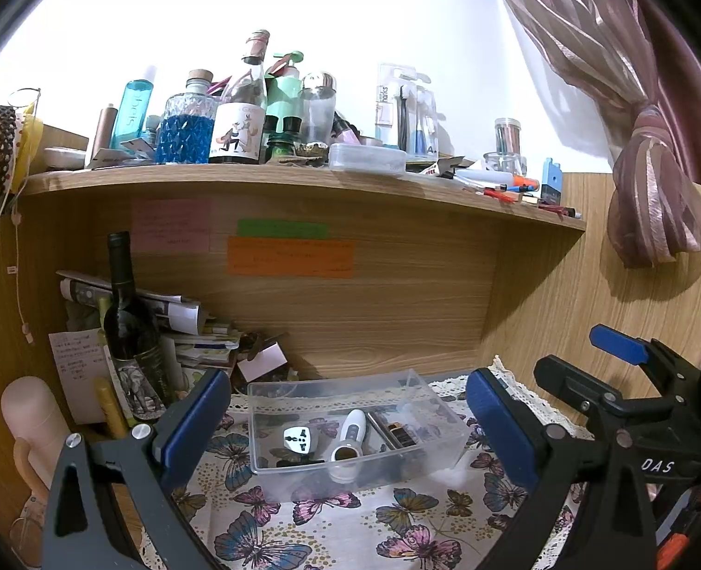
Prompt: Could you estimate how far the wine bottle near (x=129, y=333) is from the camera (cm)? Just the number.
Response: 24

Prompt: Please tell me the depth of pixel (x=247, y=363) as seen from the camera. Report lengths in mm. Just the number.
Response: 397

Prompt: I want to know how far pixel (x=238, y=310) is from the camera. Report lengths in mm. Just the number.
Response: 448

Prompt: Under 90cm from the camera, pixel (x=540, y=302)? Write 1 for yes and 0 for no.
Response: 1

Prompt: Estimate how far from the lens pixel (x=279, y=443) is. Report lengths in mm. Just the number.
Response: 343

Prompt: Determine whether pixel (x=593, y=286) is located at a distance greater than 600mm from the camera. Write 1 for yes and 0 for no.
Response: 0

